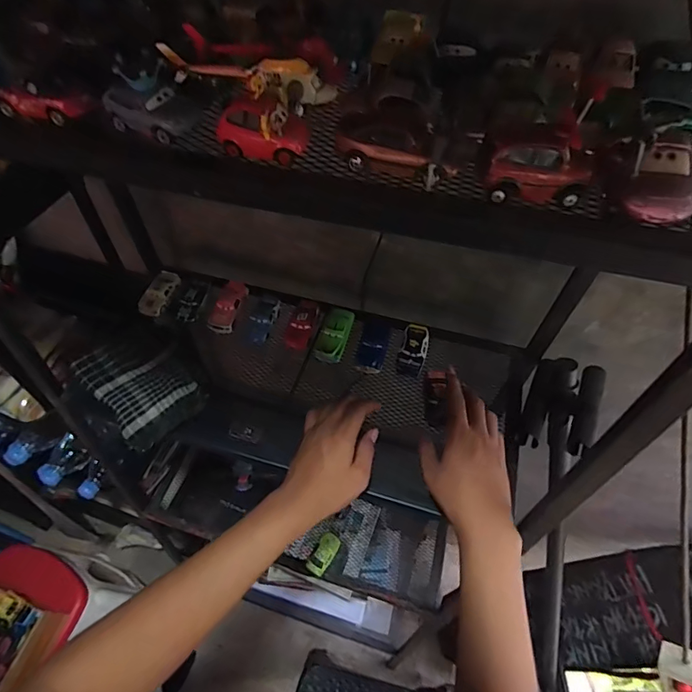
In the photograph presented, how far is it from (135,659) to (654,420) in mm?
410

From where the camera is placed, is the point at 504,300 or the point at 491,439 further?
the point at 504,300

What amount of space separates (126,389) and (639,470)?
0.86 meters

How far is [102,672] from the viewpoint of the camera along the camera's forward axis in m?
0.32

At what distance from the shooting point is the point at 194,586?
381 mm

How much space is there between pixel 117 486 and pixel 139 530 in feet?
1.86

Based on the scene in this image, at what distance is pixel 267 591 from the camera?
1.11 meters

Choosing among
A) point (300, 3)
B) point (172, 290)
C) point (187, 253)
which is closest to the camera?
point (300, 3)

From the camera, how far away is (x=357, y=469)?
1.480 ft

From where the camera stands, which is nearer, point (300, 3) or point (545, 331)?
point (300, 3)

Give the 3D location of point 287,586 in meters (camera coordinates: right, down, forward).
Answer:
(-0.149, 0.597, 1.108)

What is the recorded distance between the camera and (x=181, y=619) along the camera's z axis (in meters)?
0.37

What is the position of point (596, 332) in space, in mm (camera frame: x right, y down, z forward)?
(319, -18, 574)

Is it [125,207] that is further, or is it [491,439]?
[125,207]

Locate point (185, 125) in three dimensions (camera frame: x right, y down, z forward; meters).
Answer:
(-0.091, -0.125, 0.245)

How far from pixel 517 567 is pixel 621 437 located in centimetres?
16.0

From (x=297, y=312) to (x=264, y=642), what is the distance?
107.4cm

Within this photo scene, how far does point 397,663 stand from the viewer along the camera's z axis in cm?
119.8

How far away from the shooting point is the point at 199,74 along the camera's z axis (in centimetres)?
25.0

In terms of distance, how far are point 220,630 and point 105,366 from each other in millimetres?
1044

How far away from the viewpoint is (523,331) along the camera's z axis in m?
0.62

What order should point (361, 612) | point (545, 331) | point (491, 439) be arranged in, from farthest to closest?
1. point (361, 612)
2. point (545, 331)
3. point (491, 439)

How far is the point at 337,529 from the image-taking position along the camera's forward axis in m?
1.14
